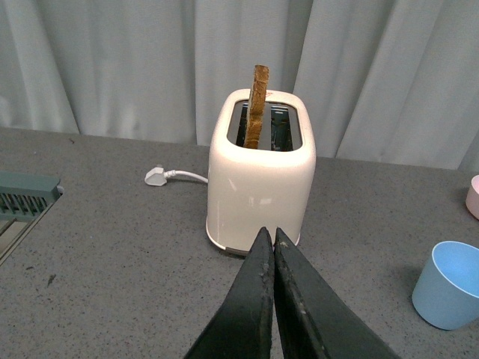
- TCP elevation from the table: 25.7 cm.
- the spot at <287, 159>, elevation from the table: 16.1 cm.
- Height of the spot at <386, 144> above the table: 4.7 cm.
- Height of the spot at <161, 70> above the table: 15.7 cm.
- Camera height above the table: 33.2 cm.
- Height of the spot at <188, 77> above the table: 14.4 cm.
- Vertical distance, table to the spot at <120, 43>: 19.8 cm.
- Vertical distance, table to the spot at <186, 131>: 2.5 cm.
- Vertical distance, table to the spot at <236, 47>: 20.9 cm.
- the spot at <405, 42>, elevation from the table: 24.4 cm.
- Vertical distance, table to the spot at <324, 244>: 0.0 cm.
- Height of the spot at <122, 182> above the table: 0.0 cm.
